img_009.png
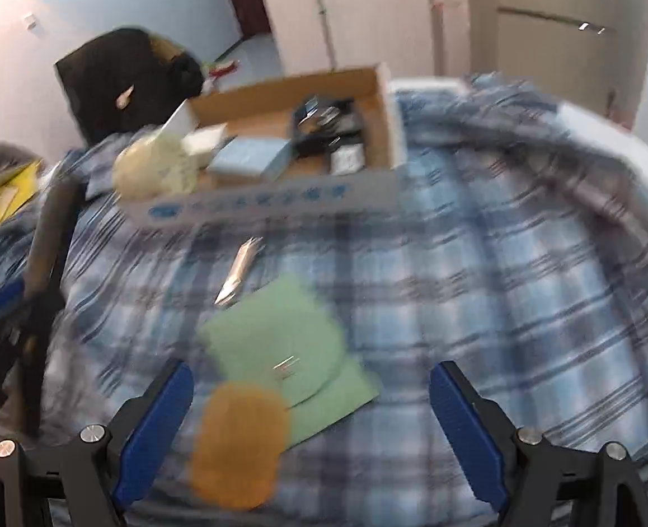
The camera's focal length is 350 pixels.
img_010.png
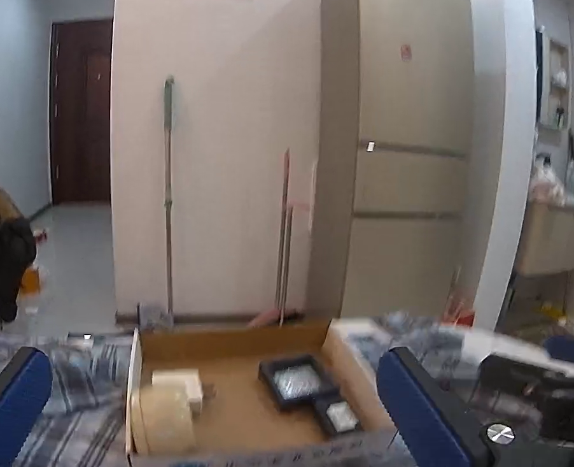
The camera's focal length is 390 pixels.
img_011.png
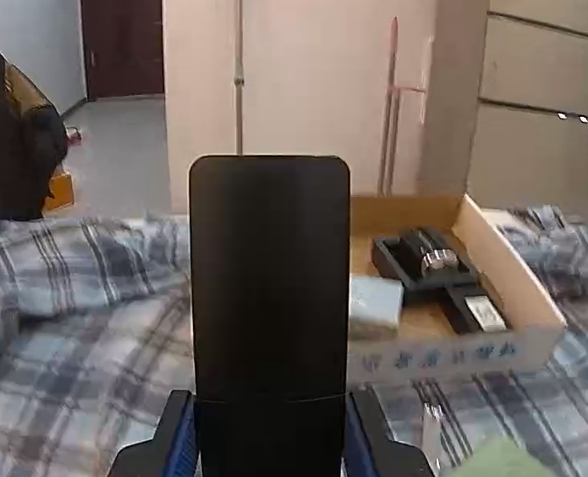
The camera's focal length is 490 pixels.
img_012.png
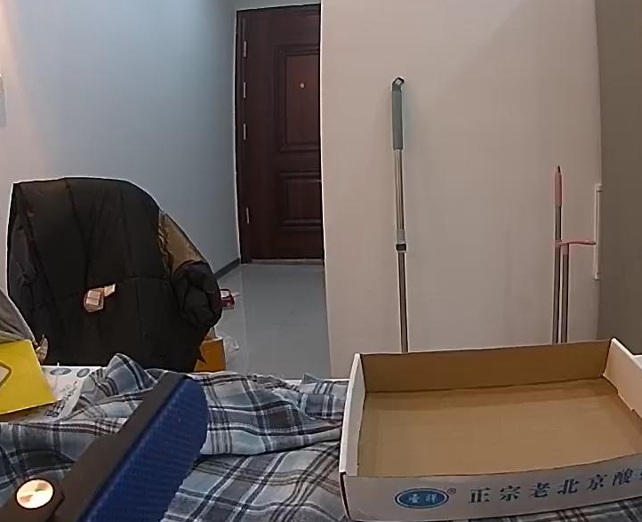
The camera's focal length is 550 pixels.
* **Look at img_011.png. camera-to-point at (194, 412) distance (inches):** 4.0
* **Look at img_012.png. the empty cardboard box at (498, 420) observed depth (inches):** 16.7
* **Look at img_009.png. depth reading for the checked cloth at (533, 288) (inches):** 7.3
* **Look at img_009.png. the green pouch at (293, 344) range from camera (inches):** 7.4
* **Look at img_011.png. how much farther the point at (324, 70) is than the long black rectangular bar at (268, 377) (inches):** 61.7
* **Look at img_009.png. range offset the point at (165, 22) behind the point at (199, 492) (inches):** 83.3
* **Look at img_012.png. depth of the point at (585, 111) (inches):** 63.6
